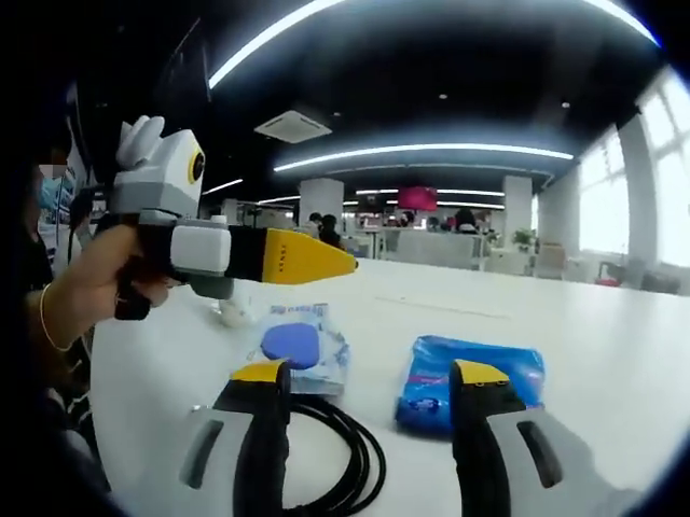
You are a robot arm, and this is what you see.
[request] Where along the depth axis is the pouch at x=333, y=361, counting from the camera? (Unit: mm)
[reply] 235 mm
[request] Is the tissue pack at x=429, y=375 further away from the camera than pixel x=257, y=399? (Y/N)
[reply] Y
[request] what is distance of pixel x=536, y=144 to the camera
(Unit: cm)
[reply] 281.8 cm
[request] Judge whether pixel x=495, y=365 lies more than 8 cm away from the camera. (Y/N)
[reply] Y
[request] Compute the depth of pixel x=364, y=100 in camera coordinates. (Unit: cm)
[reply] 257.1 cm
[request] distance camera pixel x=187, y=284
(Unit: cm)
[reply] 50.8 cm
